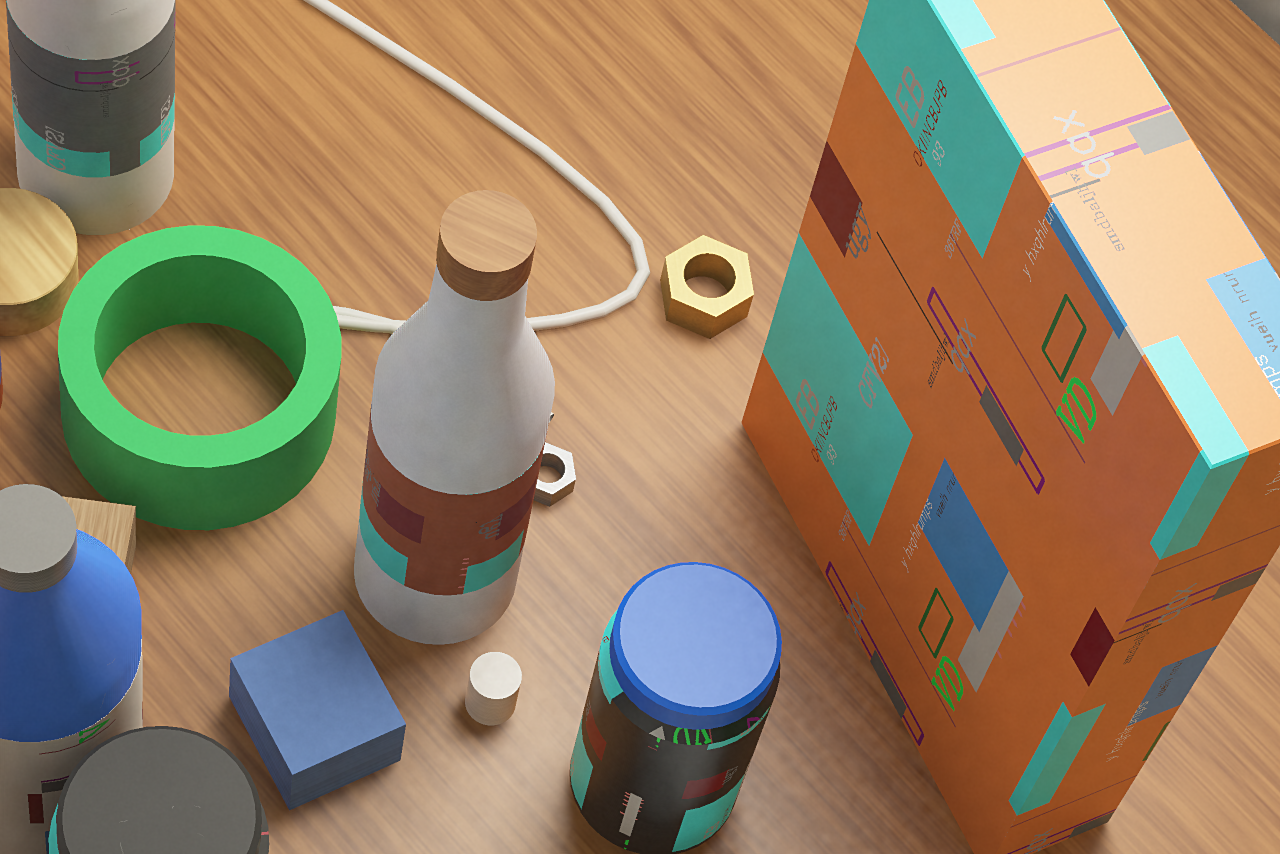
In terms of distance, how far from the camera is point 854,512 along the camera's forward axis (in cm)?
121.3

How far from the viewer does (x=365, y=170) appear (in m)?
1.327

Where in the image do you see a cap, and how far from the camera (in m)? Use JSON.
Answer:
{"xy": [493, 688], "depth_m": 1.198}

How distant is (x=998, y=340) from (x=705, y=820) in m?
0.223

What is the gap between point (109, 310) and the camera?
1236 mm

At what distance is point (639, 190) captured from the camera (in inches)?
52.67

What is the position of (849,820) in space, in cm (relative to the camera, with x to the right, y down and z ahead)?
(7.5, 14.1, 121.5)

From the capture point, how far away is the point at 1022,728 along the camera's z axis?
113.6cm

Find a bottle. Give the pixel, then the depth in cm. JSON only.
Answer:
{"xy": [456, 434], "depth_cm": 110.3}

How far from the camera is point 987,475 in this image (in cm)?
109.4

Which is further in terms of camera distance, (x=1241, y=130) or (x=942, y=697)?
(x=1241, y=130)

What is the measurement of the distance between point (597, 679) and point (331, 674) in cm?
10.9

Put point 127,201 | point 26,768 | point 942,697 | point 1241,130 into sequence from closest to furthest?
1. point 26,768
2. point 942,697
3. point 127,201
4. point 1241,130

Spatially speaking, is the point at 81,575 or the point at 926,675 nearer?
the point at 81,575

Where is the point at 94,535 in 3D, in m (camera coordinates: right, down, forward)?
(-0.193, 0.038, 1.199)

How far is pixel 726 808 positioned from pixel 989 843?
0.095 metres

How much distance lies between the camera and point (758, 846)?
120.6 cm

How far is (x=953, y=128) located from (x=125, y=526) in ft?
1.145

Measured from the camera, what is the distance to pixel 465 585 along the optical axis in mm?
1190
